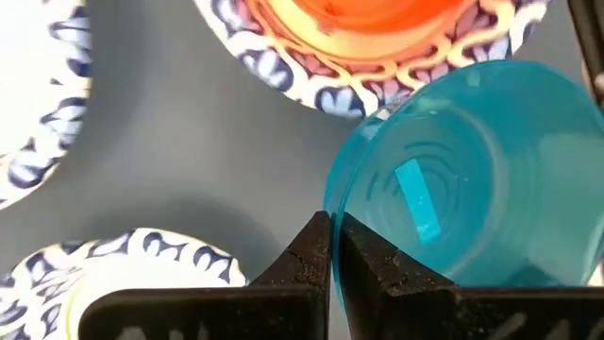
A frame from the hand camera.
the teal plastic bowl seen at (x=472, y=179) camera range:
144 mm
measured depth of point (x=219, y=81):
183 mm
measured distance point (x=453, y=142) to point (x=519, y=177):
36 mm
